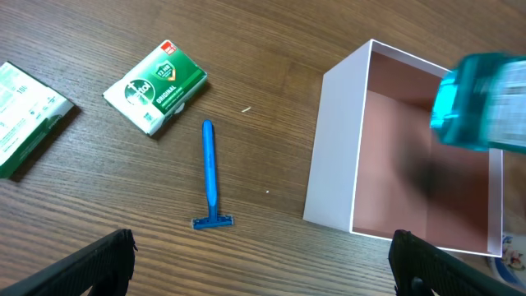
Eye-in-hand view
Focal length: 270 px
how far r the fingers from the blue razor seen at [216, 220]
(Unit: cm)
Around 19.3cm.
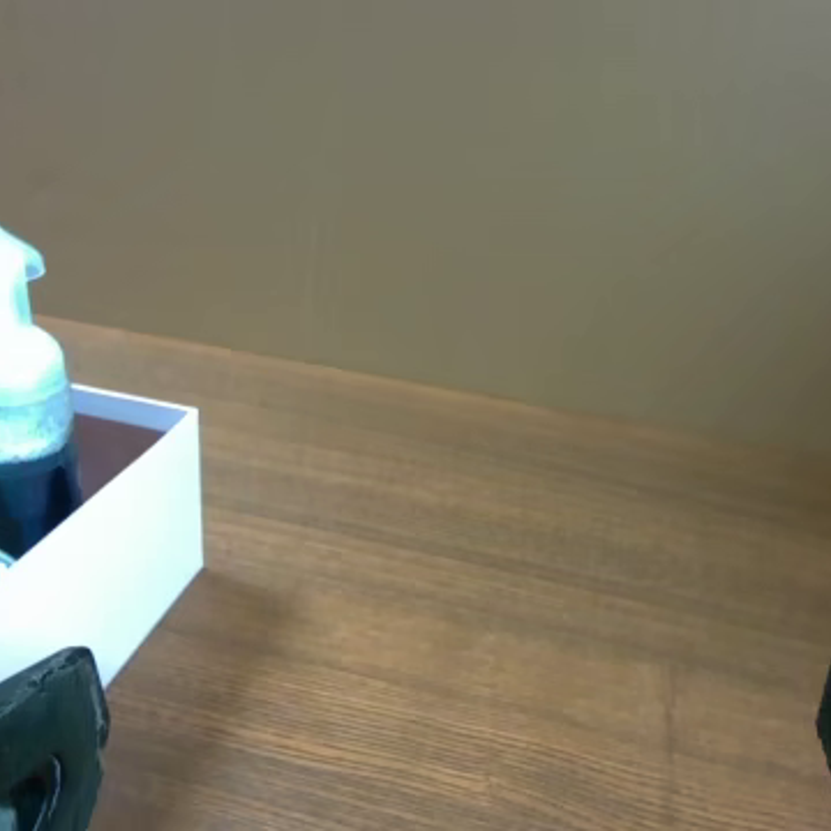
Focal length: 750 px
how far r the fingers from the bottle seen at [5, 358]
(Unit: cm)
Around 28.3cm.
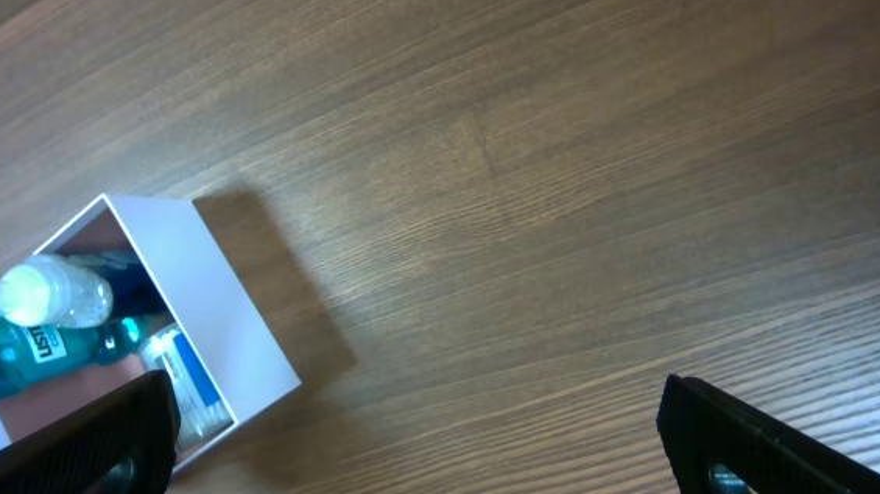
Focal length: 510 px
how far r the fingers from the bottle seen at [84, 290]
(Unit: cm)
Around 36.0cm.
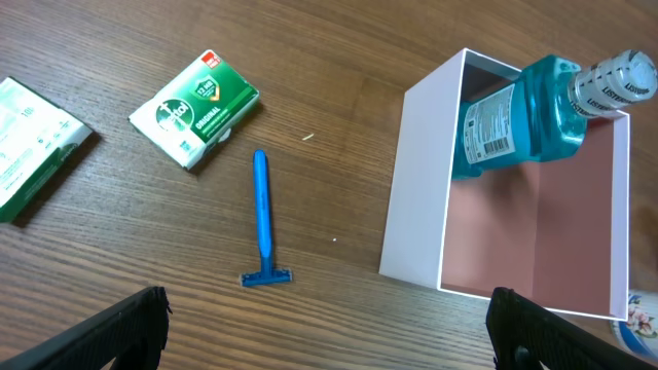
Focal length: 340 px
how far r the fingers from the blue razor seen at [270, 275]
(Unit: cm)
Around 19.3cm.
